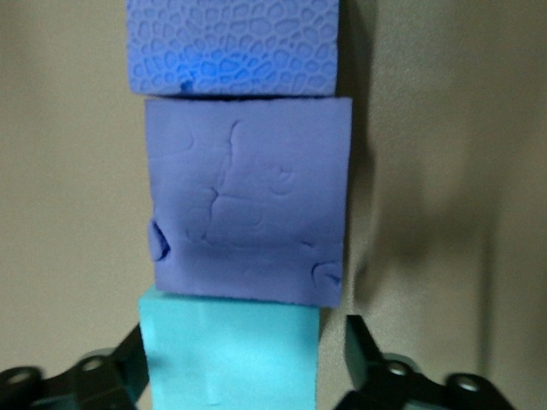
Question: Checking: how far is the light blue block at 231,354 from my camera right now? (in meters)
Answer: Estimated at 0.110m.

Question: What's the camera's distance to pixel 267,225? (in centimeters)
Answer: Pixel 267,225 sits about 9.6cm away.

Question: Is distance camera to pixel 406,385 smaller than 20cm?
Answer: yes

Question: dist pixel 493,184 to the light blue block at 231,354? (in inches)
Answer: Looks like 5.1in.

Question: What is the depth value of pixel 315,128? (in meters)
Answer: About 0.089m.

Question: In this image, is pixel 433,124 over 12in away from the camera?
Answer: no

